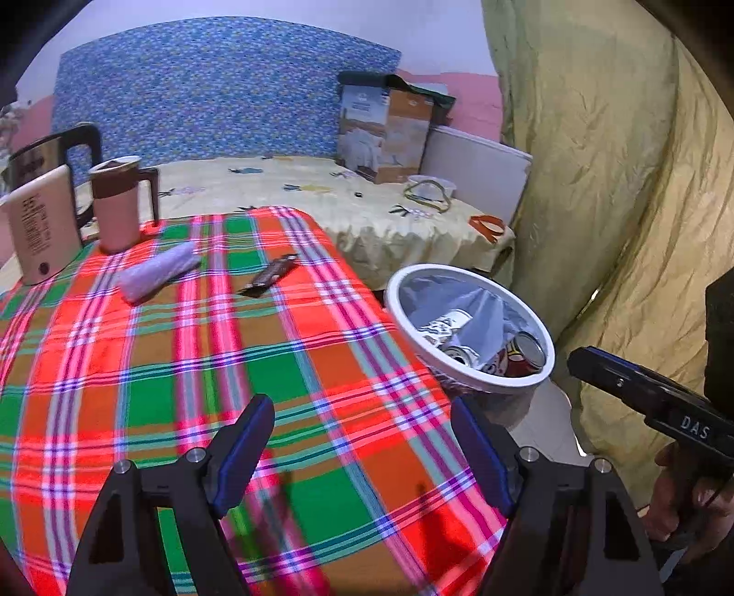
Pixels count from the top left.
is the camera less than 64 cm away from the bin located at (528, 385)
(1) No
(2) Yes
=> 2
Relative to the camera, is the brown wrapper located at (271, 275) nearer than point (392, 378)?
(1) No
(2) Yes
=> 1
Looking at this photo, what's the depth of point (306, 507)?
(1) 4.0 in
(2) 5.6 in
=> 2
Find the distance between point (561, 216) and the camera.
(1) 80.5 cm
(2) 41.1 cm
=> 1
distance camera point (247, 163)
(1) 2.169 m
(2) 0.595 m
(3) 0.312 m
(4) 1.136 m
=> 4
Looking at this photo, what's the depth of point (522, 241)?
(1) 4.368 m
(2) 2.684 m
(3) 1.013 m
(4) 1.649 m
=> 3
